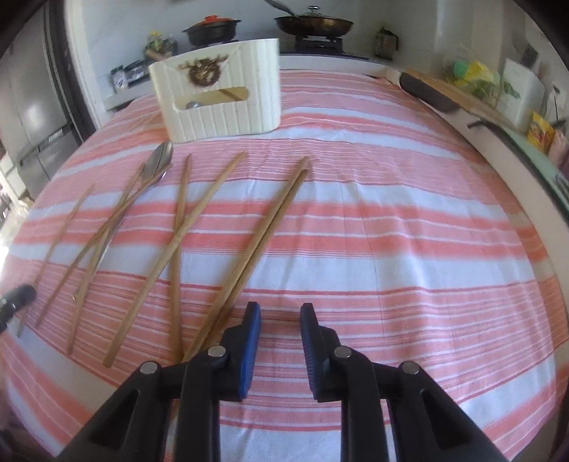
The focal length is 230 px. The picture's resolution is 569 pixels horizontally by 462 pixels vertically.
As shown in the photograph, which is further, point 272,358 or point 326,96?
point 326,96

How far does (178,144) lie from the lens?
0.270 meters

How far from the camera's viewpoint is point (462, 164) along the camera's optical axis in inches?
9.30

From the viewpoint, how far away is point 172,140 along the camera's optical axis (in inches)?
10.71

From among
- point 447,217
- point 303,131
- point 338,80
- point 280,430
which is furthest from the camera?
point 338,80

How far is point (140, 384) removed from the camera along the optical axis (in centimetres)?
4.7

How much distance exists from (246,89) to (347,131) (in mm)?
138

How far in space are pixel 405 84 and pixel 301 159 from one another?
49.2 centimetres

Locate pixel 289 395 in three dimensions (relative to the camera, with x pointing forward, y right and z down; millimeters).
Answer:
(94, 3, 85)

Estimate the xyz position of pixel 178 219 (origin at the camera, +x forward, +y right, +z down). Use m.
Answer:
(0.175, -0.089, -0.011)

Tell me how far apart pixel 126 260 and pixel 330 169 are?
0.204m

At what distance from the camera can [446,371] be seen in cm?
9.0

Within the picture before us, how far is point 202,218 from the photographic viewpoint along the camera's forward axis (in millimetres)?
176

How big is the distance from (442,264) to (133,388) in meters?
0.196

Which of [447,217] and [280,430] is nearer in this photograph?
[280,430]

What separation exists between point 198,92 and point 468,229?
1.067 ft

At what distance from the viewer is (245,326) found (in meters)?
0.089

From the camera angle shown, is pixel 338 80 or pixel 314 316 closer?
pixel 314 316

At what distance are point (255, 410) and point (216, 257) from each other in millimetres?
102

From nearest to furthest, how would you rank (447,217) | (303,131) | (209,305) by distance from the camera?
(209,305) < (447,217) < (303,131)

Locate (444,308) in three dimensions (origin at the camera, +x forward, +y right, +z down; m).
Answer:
(0.119, 0.111, 0.050)

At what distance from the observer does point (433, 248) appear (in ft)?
0.495

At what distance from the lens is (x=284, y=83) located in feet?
1.491
